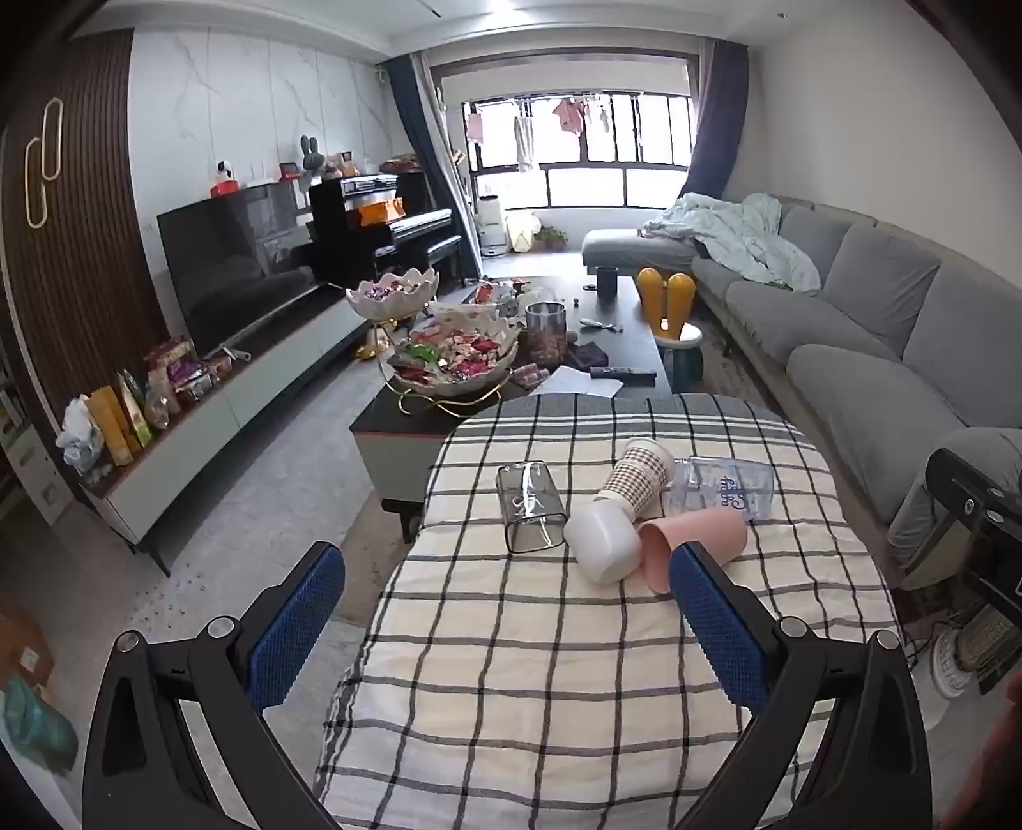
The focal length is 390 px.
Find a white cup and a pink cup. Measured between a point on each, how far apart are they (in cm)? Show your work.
White cup: at (605, 543), depth ≈ 35.0 cm
Pink cup: at (722, 528), depth ≈ 33.9 cm
Offset across the image ≈ 12.1 cm
Depth offset = 35.0 − 33.9 = 1.1 cm
Total distance = √(offset across the image² + depth offset²) = √(12.1² + 1.1²) = 12.1 cm
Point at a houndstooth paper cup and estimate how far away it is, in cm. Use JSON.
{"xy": [644, 468], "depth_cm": 42.3}
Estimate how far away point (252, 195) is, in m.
1.442
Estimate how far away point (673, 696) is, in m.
0.264
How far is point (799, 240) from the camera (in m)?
1.644
